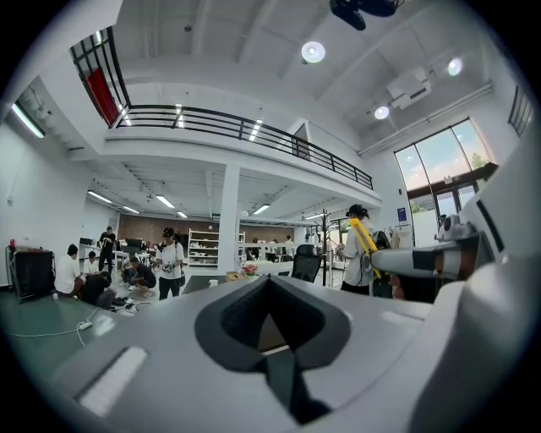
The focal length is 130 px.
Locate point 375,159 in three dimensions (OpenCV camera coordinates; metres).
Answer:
(4.338, -2.309, 3.993)

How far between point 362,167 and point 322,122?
249.1 cm

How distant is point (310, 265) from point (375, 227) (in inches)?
167.63

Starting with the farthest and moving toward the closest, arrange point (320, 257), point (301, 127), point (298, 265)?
point (301, 127) → point (298, 265) → point (320, 257)

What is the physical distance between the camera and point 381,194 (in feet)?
12.505

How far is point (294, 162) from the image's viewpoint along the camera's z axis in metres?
2.133

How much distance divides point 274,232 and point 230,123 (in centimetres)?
447.2

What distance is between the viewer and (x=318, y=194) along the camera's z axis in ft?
11.564

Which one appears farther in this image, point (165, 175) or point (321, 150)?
point (321, 150)

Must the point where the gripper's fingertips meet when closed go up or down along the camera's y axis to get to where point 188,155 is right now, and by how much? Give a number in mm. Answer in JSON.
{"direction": "up", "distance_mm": 911}

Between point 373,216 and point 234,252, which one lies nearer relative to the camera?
point 234,252

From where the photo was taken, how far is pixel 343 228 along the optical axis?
16.789 ft

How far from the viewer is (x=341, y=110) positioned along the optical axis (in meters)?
3.363

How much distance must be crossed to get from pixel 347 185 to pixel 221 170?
291.8 cm

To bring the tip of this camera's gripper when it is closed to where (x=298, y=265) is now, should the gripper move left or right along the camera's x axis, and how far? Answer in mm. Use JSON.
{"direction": "right", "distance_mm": 409}

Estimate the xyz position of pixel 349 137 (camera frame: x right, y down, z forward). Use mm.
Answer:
(3173, -3094, 4014)

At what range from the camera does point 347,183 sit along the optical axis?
2792mm

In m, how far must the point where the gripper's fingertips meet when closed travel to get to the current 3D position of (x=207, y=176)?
2.607

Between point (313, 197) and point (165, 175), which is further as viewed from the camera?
point (313, 197)

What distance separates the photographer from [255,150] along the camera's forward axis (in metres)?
1.854

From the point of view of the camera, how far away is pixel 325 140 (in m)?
3.512

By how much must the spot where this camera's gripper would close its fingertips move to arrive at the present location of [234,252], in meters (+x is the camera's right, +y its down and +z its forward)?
(-0.443, 0.413, 1.475)

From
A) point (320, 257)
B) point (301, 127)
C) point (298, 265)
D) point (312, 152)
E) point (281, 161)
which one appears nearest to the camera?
point (320, 257)

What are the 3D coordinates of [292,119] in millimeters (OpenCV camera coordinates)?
(891, -3510, 3922)

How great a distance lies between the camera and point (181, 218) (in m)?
4.662

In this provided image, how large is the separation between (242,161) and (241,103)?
3484 millimetres

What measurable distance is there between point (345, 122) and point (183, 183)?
607.3 centimetres
